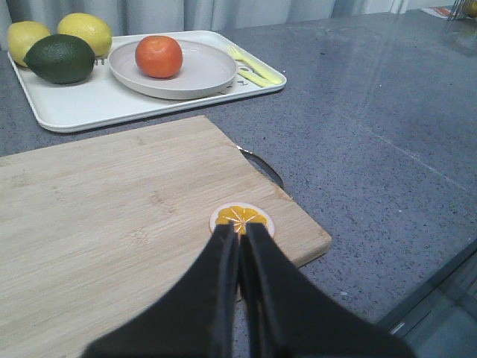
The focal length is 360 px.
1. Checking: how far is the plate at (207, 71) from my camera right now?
It's about 62.6 cm away.
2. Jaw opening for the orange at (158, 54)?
It's about 6.9 cm across.
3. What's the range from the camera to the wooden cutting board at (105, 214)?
Roughly 32.2 cm from the viewpoint.
